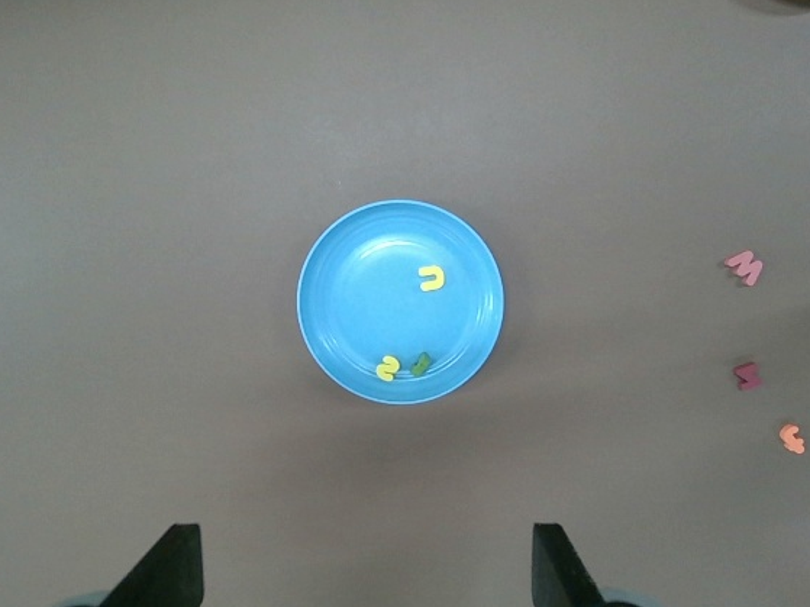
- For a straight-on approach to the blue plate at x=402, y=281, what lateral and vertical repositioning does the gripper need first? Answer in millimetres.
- 7 millimetres to the right and 69 millimetres up in the gripper's own frame.
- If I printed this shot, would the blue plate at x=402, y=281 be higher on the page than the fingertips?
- Yes.
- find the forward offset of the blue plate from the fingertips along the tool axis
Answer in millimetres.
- 397 millimetres in the pointing direction.
